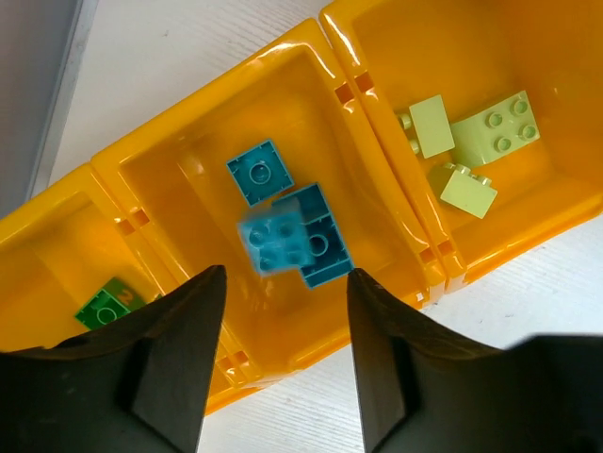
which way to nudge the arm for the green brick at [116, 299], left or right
left
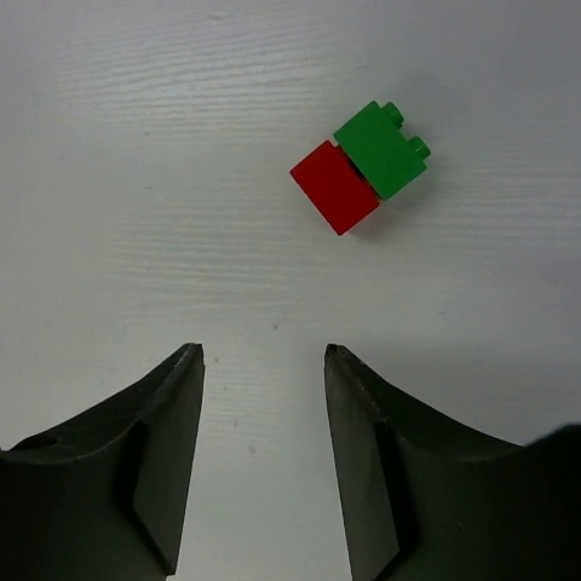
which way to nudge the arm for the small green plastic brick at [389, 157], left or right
right
